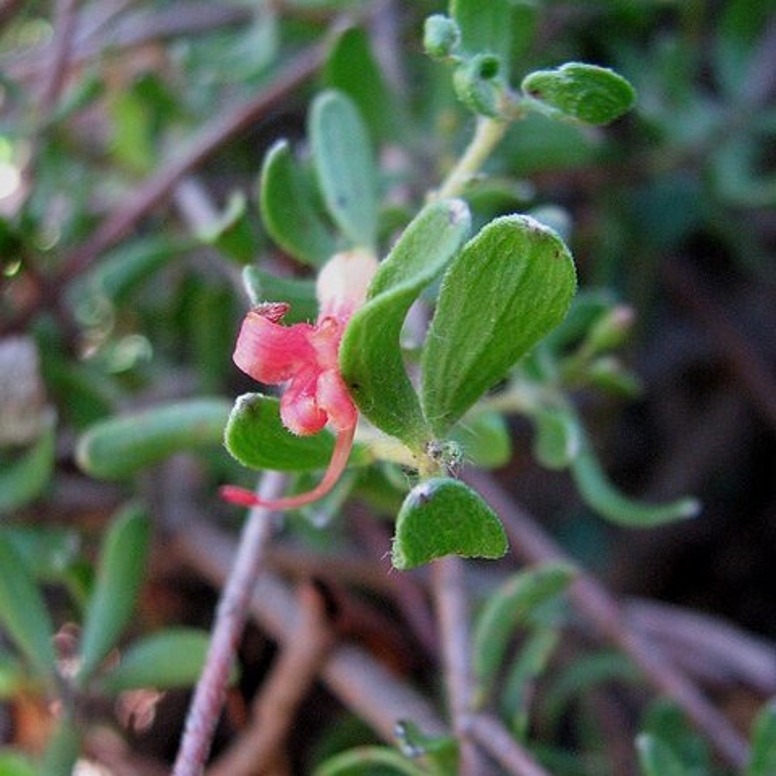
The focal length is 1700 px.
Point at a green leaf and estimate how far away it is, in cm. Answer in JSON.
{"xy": [388, 319], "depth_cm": 13.1}
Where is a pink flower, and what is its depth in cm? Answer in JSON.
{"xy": [309, 367], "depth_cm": 14.0}
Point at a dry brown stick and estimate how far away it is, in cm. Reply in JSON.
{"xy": [615, 623], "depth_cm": 20.3}
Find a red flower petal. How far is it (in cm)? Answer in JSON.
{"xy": [272, 348], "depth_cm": 13.8}
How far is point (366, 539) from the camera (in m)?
0.231
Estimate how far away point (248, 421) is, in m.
0.139
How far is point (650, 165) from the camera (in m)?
0.265
